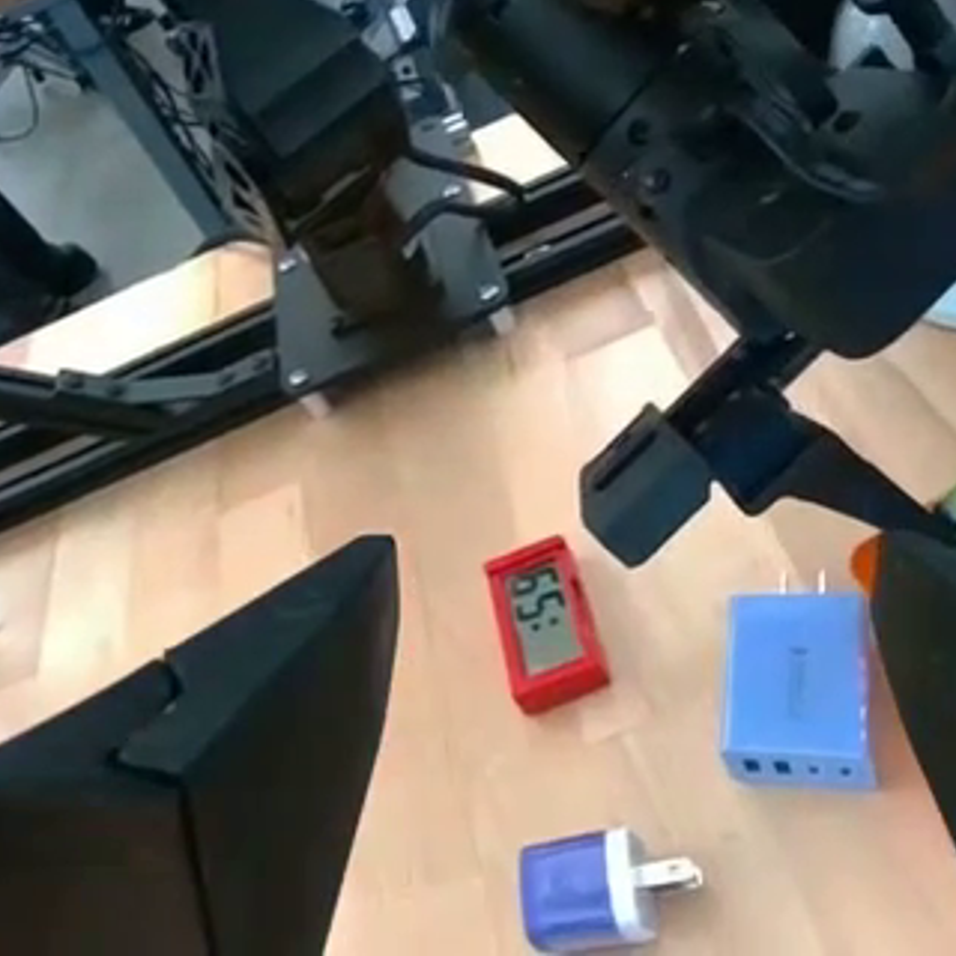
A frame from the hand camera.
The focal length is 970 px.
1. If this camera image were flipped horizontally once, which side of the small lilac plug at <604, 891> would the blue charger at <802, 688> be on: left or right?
left
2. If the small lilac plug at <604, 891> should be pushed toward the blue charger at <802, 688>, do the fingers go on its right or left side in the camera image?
left
